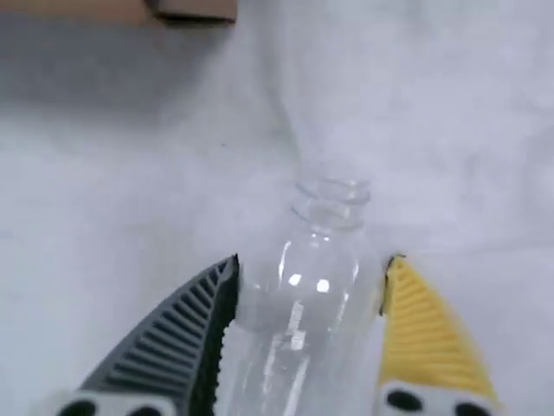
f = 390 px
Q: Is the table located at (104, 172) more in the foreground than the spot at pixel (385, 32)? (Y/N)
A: N
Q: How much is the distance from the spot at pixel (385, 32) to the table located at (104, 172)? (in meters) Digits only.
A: 0.10
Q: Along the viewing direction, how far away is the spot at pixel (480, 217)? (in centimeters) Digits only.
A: 12
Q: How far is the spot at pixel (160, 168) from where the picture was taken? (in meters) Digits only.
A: 0.13
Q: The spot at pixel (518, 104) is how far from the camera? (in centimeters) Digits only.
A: 11
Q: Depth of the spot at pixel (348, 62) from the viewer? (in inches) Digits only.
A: 4
